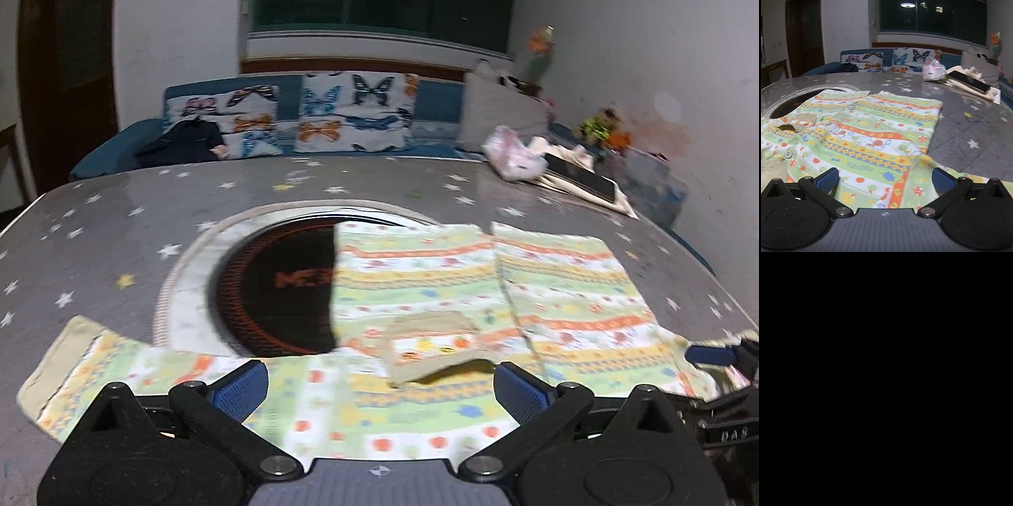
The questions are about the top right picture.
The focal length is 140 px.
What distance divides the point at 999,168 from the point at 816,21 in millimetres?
2889

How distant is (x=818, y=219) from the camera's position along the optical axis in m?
0.044

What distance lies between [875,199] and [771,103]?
19.32 inches

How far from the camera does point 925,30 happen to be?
2156mm

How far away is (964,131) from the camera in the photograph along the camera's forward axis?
23.1cm

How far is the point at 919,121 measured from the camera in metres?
0.244

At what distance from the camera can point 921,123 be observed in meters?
0.241

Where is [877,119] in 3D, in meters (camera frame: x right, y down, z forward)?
(-0.016, -0.012, 0.253)

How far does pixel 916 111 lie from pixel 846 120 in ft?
0.440

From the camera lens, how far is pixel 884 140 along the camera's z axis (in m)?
0.200

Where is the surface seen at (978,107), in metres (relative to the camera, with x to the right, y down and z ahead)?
(0.238, -0.050, 0.319)

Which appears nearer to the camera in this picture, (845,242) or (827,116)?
(845,242)

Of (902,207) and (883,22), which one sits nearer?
(902,207)

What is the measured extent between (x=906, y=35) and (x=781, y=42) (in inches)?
95.57

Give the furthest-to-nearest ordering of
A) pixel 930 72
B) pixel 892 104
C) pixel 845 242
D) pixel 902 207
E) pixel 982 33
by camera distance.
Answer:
pixel 982 33, pixel 930 72, pixel 892 104, pixel 902 207, pixel 845 242

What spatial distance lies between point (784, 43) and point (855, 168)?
10.168 ft

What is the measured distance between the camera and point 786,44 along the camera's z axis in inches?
75.47

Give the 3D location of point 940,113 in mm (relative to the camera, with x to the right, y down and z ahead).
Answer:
(112, -27, 285)

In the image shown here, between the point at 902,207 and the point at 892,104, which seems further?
the point at 892,104

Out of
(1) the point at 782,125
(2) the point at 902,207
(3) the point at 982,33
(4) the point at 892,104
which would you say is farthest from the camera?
(3) the point at 982,33

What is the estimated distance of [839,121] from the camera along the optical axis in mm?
246

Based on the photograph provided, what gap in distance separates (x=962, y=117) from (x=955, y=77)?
26.2cm

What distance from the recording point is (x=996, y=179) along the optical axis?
71 millimetres
